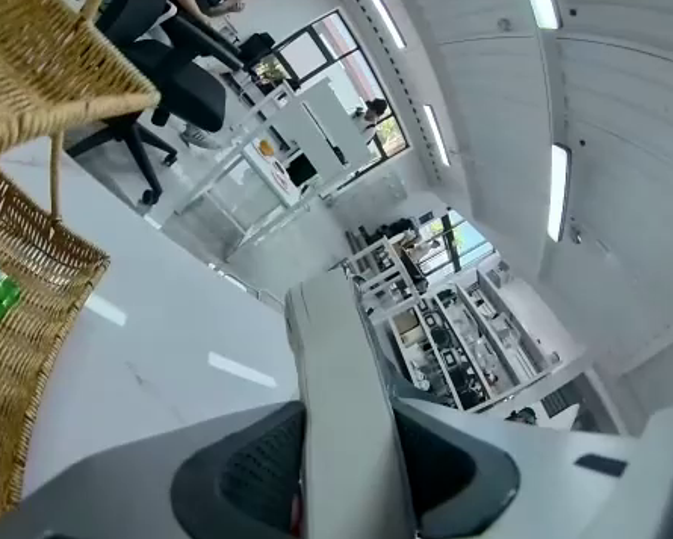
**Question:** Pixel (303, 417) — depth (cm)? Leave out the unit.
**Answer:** 8.7

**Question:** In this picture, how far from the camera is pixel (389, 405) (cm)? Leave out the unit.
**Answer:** 8.5

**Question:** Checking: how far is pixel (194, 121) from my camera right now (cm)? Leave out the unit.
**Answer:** 63.9

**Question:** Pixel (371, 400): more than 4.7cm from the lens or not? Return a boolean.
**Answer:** True

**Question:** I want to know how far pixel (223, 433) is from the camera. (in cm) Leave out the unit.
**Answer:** 6.2

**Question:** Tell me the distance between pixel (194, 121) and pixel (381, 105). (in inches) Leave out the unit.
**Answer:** 107.3

